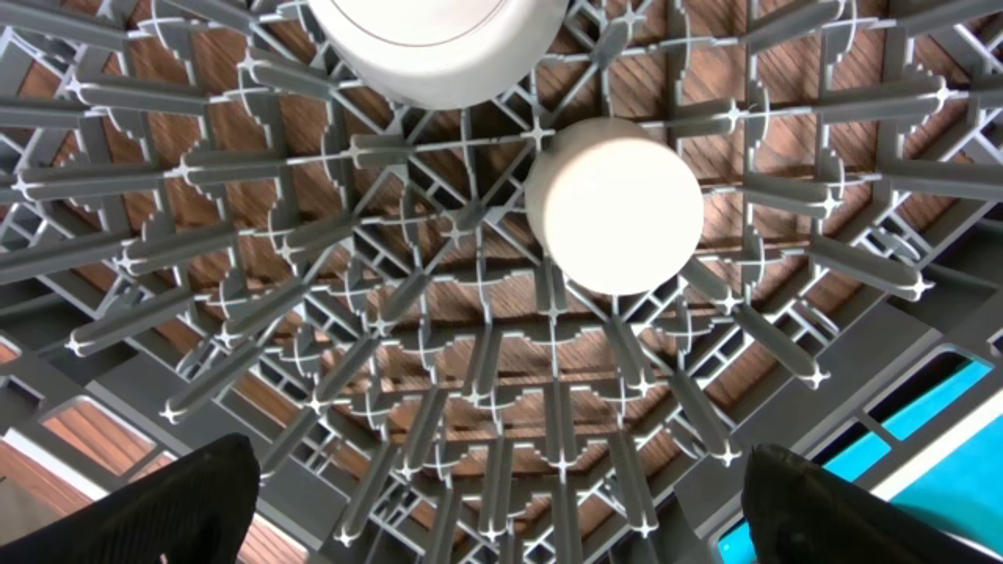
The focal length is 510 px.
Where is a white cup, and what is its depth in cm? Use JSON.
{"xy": [615, 198], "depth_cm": 17.7}
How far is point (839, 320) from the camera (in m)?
0.289
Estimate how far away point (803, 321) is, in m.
0.287
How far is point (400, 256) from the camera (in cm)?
29.8
